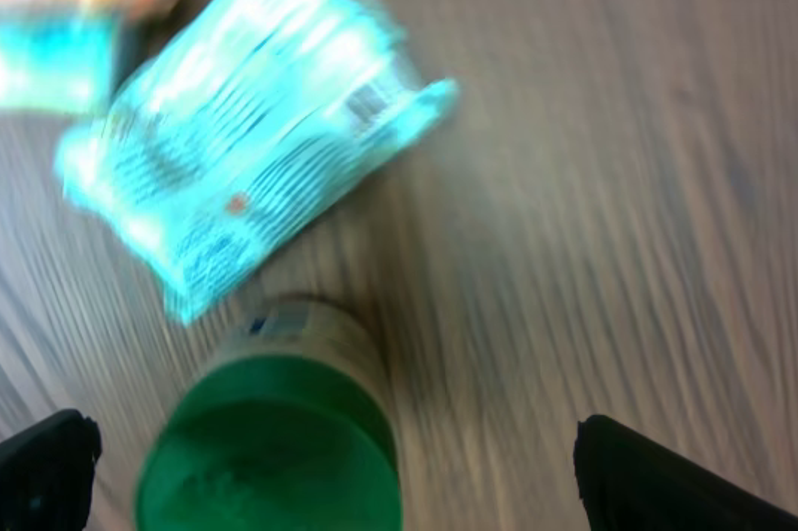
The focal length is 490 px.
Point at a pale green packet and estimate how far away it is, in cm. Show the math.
Position in the image: (279, 100)
Edge pixels: (173, 41), (322, 209)
Apparent span = √((322 - 173)² + (209 - 41)²) = 225 px
True span ≈ 7.6 cm
Depth = focal length × true span / apparent span = 490 × 7.6 / 225 = 16.6 cm
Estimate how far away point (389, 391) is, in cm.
19.8
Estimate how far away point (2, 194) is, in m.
0.186
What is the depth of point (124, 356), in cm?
19.7
